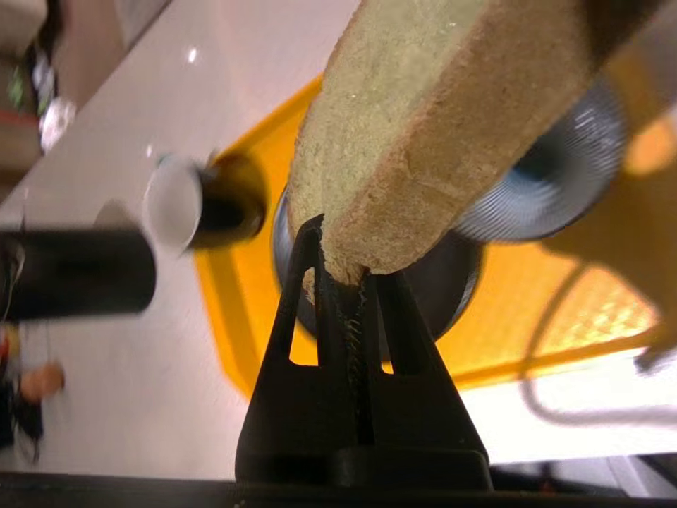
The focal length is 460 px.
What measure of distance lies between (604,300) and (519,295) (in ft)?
0.17

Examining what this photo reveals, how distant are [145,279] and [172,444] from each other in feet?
0.72

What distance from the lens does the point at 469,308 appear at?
36.2 centimetres

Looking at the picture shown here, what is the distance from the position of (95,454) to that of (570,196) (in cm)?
78.4

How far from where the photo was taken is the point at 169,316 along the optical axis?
57.3 cm

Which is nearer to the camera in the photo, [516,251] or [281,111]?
[516,251]

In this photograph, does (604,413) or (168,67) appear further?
(168,67)

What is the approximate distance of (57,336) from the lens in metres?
0.79

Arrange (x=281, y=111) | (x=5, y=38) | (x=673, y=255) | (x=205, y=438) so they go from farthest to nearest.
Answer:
(x=5, y=38)
(x=205, y=438)
(x=281, y=111)
(x=673, y=255)

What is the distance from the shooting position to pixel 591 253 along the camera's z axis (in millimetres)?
317

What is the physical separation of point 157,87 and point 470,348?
1.632 feet

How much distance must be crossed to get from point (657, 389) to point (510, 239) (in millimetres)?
128

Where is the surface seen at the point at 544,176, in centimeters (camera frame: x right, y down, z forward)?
(12.5, -4.7, 28.9)

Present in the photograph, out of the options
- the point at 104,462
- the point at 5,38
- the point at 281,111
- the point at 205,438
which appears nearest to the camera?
the point at 281,111

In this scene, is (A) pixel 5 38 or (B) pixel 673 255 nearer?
(B) pixel 673 255

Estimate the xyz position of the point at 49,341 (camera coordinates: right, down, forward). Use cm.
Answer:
(-54.7, 16.6, 80.8)

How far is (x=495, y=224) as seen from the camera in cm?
30.2

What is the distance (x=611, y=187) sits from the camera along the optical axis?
1.017ft

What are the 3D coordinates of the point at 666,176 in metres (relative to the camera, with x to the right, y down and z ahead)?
(0.199, -0.048, 0.294)

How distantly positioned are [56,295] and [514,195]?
1.618 feet

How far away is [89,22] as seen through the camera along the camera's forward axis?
2.22 metres

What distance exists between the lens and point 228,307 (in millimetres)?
481

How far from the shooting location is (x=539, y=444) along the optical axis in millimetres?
336
